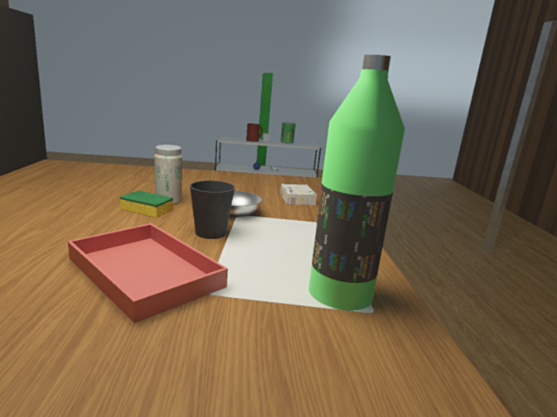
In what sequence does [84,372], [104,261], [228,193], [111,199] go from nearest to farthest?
1. [84,372]
2. [104,261]
3. [228,193]
4. [111,199]

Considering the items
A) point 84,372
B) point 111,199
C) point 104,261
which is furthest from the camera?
point 111,199

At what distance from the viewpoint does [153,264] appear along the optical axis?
575 millimetres

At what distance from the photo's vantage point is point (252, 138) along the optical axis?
2.090m

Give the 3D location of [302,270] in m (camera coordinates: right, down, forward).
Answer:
(0.036, 0.097, 0.611)

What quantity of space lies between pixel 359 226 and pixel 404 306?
145 mm

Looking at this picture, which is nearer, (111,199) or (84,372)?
(84,372)

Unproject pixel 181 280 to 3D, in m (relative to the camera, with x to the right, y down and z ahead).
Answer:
(-0.136, 0.100, 0.539)

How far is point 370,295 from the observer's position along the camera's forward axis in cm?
52.8

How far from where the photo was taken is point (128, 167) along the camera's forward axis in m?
1.156

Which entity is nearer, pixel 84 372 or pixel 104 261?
pixel 84 372

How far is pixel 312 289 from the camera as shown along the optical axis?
0.540 metres

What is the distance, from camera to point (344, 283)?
50.5cm

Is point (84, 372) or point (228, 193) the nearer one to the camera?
point (84, 372)

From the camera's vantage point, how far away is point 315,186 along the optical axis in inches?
44.28

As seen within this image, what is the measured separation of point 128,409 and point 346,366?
0.218 m

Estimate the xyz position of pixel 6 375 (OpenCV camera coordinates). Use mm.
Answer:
(-254, 156, 344)

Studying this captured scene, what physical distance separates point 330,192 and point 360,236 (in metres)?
0.065

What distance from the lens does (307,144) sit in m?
2.161

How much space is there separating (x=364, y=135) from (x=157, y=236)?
38.2cm

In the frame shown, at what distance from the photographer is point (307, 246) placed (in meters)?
0.703

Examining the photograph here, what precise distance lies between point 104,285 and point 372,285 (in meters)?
0.346

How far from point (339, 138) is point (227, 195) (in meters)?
0.268
